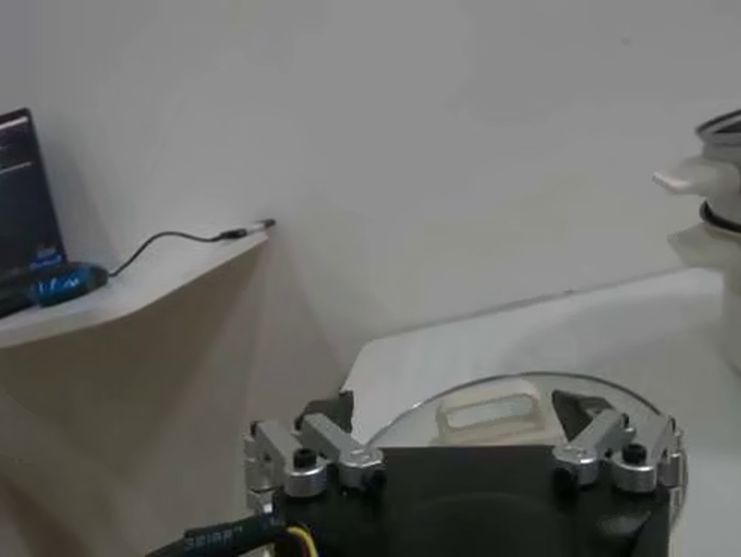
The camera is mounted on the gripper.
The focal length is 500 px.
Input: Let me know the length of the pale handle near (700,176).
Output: Around 6 cm, longest side.
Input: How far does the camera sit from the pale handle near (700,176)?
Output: The pale handle near (700,176) sits about 37 cm away.
